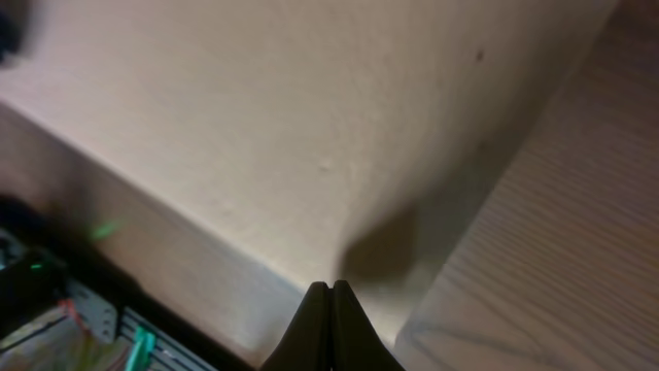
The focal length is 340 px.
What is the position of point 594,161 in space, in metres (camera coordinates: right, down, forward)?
(0.140, -0.012, 0.173)

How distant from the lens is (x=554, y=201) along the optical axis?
0.186 meters

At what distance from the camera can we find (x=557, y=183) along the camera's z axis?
183 millimetres

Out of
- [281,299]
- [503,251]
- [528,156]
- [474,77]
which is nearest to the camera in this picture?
[474,77]

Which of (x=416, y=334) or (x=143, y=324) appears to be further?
(x=143, y=324)

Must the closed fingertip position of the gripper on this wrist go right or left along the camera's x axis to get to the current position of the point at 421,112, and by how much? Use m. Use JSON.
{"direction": "right", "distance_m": 0.047}

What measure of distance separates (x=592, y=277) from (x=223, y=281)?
10.90 inches

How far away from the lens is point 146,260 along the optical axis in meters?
0.338

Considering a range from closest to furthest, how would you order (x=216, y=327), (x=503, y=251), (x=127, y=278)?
(x=503, y=251), (x=216, y=327), (x=127, y=278)

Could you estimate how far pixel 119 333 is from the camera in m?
0.361

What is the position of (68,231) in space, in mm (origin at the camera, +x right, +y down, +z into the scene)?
(-289, 53, 370)

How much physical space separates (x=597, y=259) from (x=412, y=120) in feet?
0.450

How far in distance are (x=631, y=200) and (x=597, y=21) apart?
93 millimetres

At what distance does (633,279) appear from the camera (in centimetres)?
18.7

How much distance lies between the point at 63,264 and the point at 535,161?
448 mm

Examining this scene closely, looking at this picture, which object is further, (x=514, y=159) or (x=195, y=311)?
(x=195, y=311)

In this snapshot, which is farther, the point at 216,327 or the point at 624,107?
the point at 216,327

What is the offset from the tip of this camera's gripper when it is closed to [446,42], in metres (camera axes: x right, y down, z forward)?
(0.056, -0.100, 0.059)

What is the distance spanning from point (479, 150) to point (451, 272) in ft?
0.296

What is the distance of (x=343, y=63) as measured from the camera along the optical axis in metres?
0.163

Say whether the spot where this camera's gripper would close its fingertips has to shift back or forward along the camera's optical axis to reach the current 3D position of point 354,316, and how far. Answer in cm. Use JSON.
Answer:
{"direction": "back", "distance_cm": 2.2}

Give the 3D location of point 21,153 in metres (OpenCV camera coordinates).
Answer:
(-0.319, -0.032, 0.345)

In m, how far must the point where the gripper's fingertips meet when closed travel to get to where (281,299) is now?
0.208

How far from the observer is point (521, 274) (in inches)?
8.20

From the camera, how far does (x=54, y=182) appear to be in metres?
0.346

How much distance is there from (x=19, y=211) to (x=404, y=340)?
457 mm

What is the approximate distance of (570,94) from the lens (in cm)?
16.6
